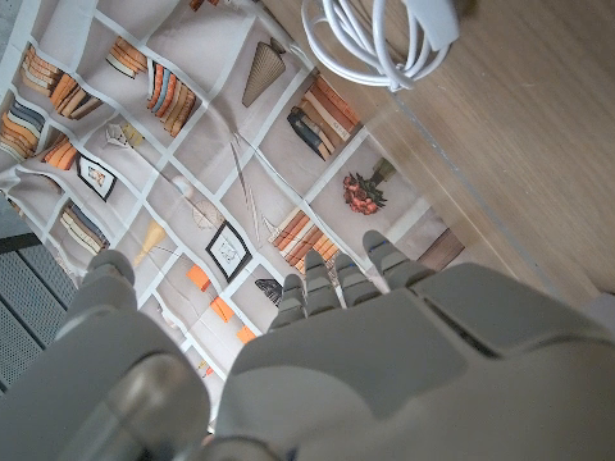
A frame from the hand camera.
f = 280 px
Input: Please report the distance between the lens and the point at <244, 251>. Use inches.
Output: Around 26.5 in.
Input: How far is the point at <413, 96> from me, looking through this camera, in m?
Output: Around 0.296 m.
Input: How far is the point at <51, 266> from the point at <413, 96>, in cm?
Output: Around 186.3 cm.
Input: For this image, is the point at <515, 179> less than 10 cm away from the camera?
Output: No.
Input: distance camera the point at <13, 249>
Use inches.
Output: Around 50.7 in.
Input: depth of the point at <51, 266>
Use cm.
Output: Around 138.9 cm.
